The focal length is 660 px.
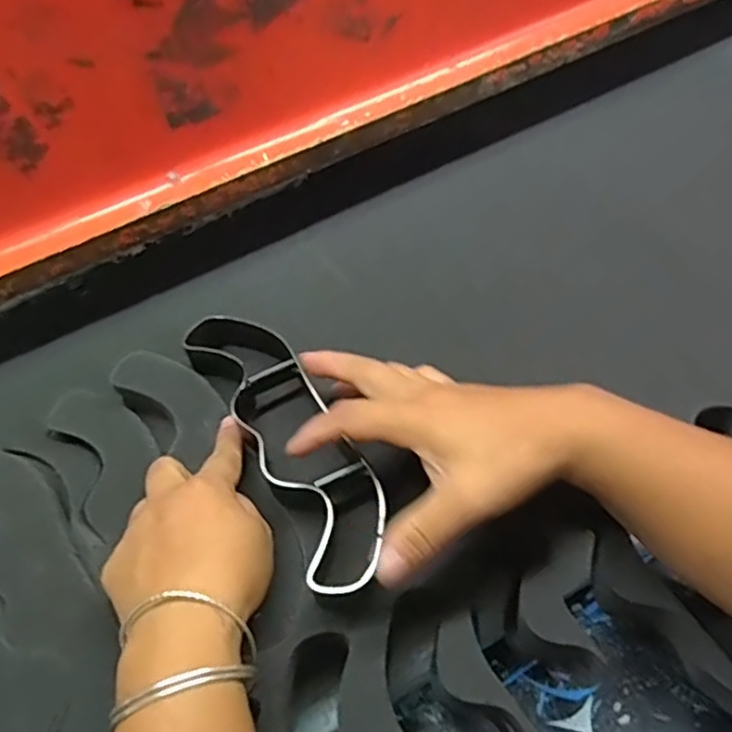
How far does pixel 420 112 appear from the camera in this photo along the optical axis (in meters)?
0.509

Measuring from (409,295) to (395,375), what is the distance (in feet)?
0.500

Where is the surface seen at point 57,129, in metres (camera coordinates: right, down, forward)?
(-0.191, -0.147, 0.407)

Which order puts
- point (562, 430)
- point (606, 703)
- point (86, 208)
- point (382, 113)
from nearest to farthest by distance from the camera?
point (562, 430), point (606, 703), point (86, 208), point (382, 113)

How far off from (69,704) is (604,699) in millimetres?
310

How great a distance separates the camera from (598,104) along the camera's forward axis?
57.7 centimetres

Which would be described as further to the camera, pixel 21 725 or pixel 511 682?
pixel 511 682

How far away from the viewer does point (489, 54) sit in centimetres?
51.6

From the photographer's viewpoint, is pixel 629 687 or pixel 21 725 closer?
pixel 21 725

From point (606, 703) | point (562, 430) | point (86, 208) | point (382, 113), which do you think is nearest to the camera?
point (562, 430)

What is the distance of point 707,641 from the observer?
1.120ft

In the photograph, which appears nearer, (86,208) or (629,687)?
(629,687)

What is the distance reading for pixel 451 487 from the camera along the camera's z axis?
0.322 metres

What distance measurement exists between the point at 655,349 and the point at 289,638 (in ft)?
1.053

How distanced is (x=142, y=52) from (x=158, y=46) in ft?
0.036

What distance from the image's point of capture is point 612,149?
554mm

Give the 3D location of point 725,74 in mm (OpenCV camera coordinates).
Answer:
(321, -260, 586)

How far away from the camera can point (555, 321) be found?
50.4 cm

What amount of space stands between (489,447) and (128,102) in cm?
31.1

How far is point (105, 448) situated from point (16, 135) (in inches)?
7.86

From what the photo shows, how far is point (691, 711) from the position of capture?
391mm

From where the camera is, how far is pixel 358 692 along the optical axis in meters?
0.340

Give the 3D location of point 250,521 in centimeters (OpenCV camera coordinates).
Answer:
(-6.2, 8.4, 35.3)
